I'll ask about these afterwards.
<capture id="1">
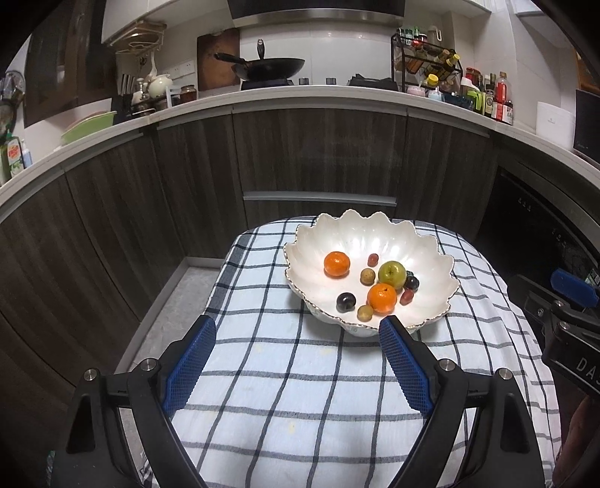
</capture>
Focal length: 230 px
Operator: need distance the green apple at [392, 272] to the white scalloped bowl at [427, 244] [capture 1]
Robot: About 11.5 cm.
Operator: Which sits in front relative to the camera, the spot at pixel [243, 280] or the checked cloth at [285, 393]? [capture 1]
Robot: The checked cloth at [285, 393].
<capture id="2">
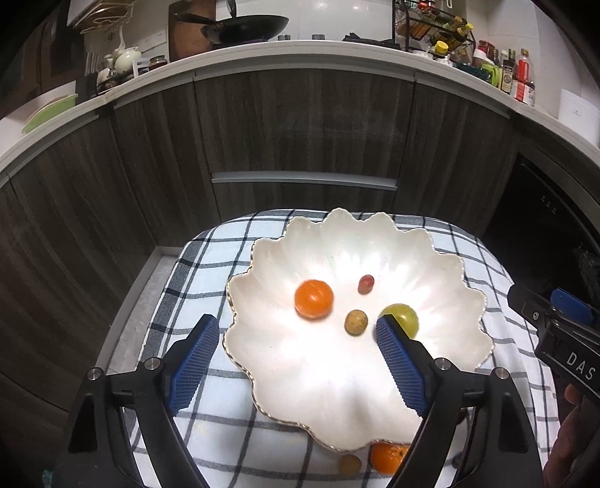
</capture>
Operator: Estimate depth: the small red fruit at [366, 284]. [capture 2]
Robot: About 28.0 cm.
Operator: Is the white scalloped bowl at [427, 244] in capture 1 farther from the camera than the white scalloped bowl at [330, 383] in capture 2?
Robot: Yes.
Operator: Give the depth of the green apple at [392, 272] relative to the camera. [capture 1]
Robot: About 33.9 cm.
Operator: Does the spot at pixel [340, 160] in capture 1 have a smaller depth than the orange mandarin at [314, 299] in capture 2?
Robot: No.
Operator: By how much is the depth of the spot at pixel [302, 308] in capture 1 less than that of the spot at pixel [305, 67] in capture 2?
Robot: 7.8 cm.
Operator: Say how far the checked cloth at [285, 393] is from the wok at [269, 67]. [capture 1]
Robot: About 102.4 cm.
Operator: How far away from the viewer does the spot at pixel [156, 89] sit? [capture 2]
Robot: About 44.9 cm.
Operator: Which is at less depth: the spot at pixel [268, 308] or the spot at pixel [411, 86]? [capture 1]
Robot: The spot at pixel [268, 308].
